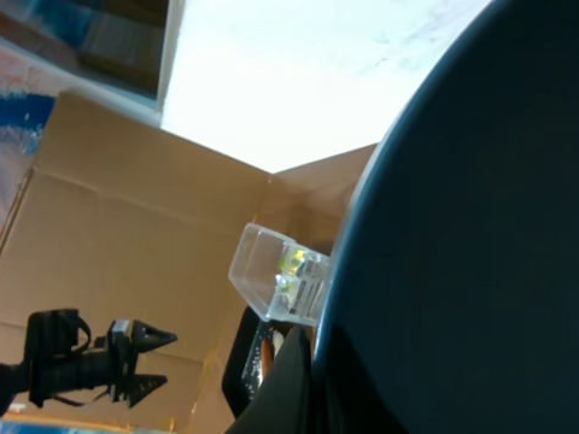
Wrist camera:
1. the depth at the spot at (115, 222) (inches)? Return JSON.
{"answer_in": 43.3}
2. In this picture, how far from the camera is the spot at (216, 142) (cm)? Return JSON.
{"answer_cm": 110.5}
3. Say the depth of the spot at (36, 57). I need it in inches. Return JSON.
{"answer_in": 40.9}
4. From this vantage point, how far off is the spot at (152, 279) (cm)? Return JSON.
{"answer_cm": 112.9}
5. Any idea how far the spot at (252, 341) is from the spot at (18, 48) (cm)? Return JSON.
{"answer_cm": 93.7}
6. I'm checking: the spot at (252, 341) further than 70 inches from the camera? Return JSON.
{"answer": false}
